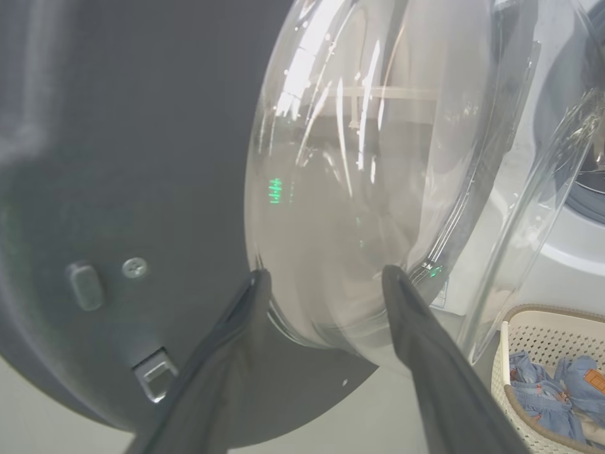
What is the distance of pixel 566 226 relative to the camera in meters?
0.427

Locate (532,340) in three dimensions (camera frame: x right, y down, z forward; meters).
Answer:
(0.408, 0.203, 0.521)

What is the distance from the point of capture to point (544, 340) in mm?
514

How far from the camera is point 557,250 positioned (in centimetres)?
45.3

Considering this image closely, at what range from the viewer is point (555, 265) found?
45.3 centimetres

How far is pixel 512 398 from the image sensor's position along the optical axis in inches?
15.55

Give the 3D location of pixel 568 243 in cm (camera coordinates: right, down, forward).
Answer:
(40.7, 2.7, 44.0)

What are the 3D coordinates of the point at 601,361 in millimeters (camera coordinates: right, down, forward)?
(510, 233, 480)

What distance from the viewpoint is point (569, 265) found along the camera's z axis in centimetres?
44.4

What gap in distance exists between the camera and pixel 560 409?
17.12 inches

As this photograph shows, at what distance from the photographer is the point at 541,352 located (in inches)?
20.59

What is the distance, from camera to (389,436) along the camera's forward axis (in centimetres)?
48.8
